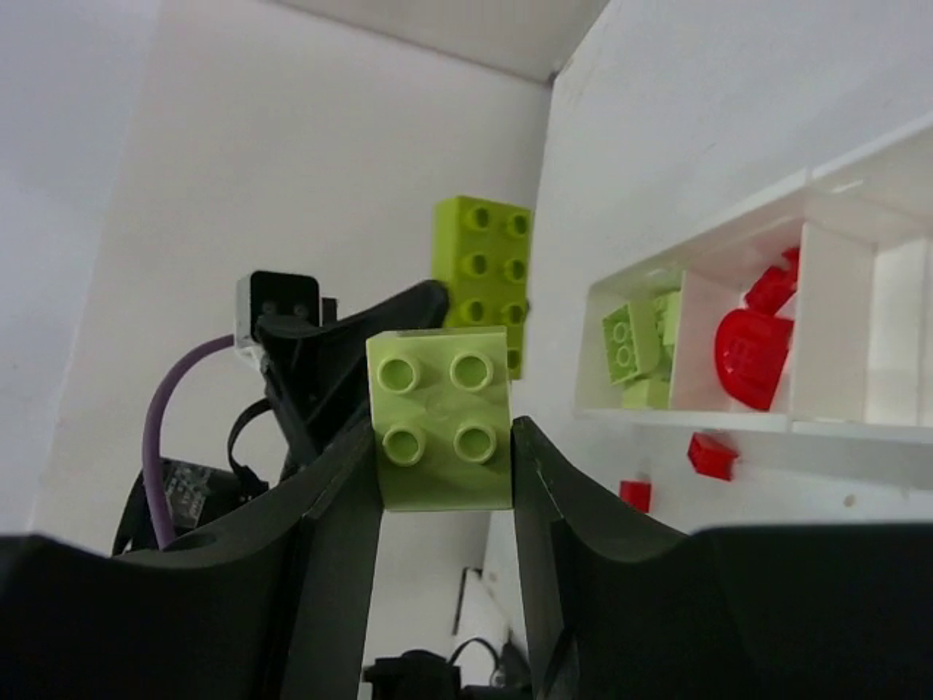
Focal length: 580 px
Input: Depth-wise, the red lego seen at 710,458 or the yellow-green brick seen at 481,258: which comes first? Return JSON.
Output: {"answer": "yellow-green brick"}
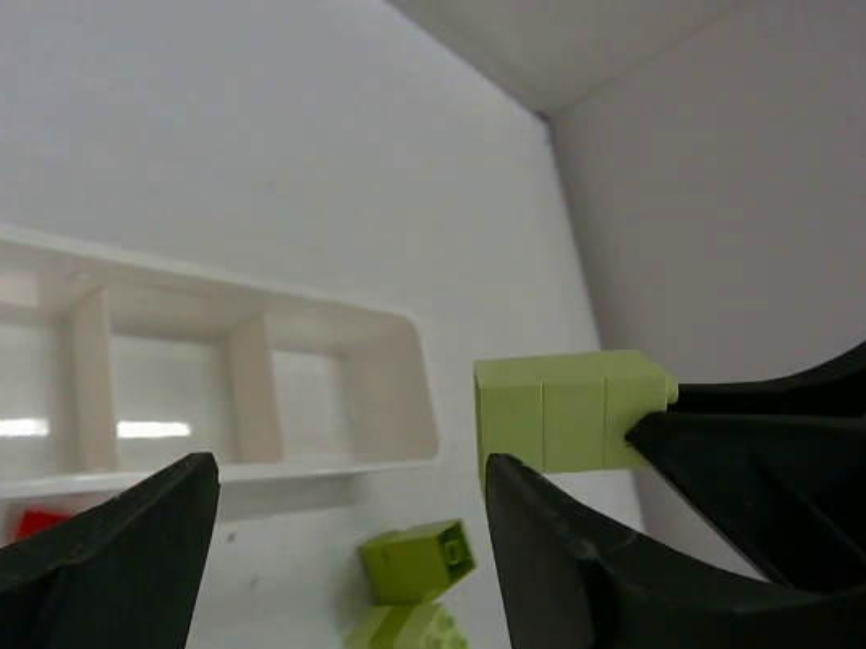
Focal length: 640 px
Input: Depth-wise, the white tray or the yellow-green lego seen at 415,565: which comes first? Return JSON.
Output: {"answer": "white tray"}
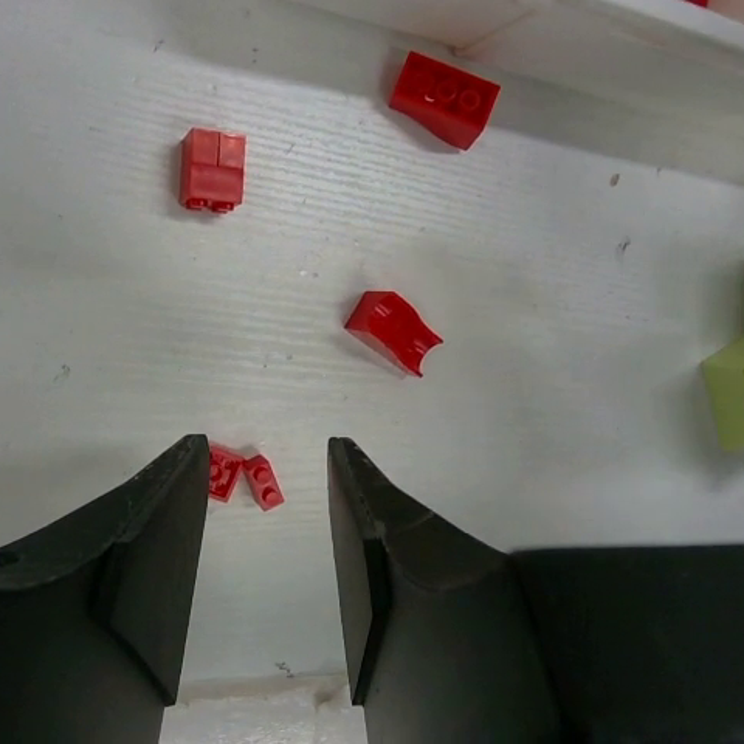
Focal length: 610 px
Input: Depth-wise, the green brick seen at 724,368 or the angular bright red plastic brick seen at 448,99: which comes first? Return JSON.
Output: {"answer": "angular bright red plastic brick"}
